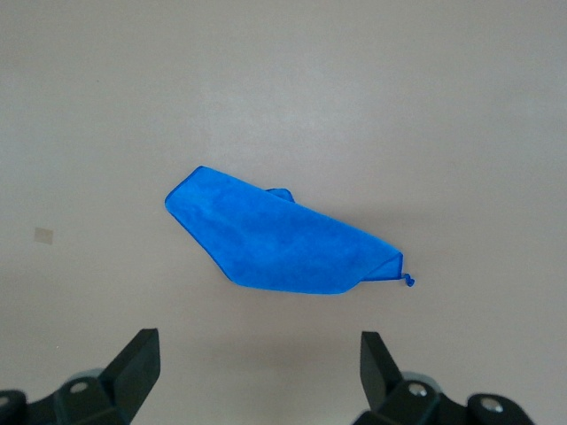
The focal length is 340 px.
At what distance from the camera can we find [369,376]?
131 millimetres

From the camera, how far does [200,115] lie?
1.687 ft

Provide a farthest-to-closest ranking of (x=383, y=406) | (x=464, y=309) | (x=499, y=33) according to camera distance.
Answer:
(x=464, y=309)
(x=499, y=33)
(x=383, y=406)

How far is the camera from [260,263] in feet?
1.77

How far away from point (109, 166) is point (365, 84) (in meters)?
0.41

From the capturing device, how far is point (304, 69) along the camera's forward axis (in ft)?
1.64

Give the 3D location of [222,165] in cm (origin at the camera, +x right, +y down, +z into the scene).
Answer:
(-9.6, -7.5, 52.5)

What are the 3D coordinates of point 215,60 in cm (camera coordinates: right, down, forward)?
(-10.3, -22.6, 50.2)

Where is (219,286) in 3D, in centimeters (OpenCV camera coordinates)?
(-10.7, 11.7, 55.3)

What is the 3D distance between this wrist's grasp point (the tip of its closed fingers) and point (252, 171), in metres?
0.38

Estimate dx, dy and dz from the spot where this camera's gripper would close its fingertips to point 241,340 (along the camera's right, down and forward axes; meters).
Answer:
(-0.062, 0.149, 0.401)

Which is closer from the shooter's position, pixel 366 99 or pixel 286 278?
pixel 366 99

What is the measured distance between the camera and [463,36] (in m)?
0.49

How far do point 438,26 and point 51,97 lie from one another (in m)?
0.58

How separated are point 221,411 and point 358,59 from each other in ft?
2.00

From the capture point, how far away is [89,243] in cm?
54.7

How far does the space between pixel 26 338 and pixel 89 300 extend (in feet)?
0.44

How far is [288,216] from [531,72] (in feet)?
1.35

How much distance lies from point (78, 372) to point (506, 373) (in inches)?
28.21

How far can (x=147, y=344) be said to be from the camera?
0.447 feet

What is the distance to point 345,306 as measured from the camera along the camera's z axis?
1.811 feet

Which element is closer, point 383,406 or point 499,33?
point 383,406

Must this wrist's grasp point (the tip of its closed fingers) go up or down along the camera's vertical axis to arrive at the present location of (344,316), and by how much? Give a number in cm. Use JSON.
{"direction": "down", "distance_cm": 10.6}

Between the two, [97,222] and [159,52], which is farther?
[97,222]

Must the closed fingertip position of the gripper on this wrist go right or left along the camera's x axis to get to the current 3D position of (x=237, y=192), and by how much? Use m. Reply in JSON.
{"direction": "left", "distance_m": 0.062}

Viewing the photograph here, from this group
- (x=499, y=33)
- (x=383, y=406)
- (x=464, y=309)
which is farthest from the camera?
(x=464, y=309)

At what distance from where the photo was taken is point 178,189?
1.728ft
